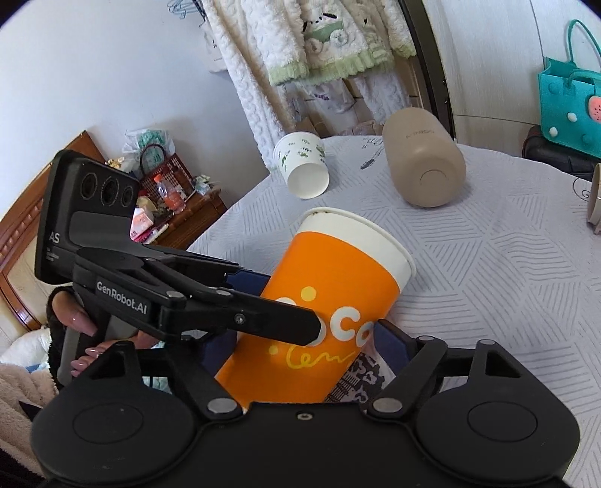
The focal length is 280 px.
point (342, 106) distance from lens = 118.0 centimeters
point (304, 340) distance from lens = 12.8 centimeters
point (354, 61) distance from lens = 57.6 centimeters
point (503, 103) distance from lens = 59.7 centimeters
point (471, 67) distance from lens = 58.7 centimeters
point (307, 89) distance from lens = 115.6 centimeters
